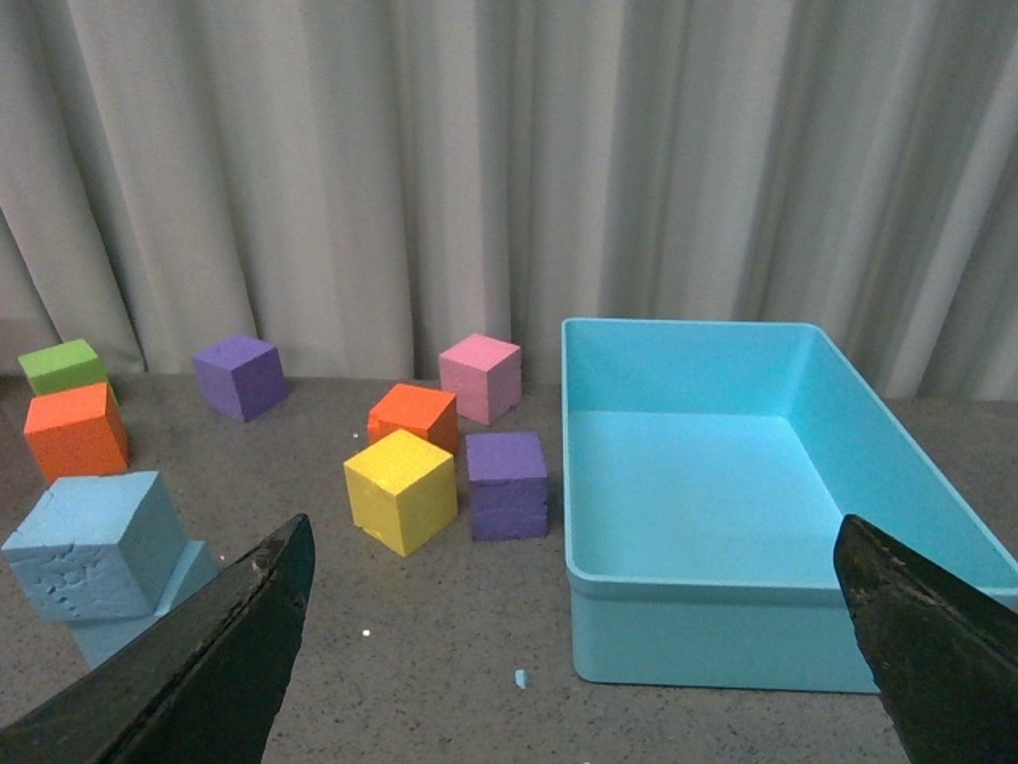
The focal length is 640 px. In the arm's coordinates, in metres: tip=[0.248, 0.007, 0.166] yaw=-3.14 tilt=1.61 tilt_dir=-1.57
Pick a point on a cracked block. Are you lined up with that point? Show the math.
Cracked block: at (93, 556)
Spot straight below the gripper: below the image
Error right in the image ≈ -0.229 m
Error up in the image ≈ 0.166 m
Image right, in the arm's axes = (cos(yaw), sin(yaw)) = (cos(-3.14), sin(-3.14)) = (-1.000, -0.002)
Image up, in the arm's axes = (-sin(yaw), cos(yaw)) = (0.002, -1.000)
Move = error right · image right + error up · image up = -0.229 · (-1.000, -0.002) + 0.166 · (0.002, -1.000) = (0.229, -0.166) m
Target = tip + move = (0.248, 0.007) + (0.229, -0.166) = (0.477, -0.159) m
Distance to move = √(0.229² + (-0.166)²) = 0.283 m
Lined up (within 0.02 m)? 0.283 ≥ 0.02, so no
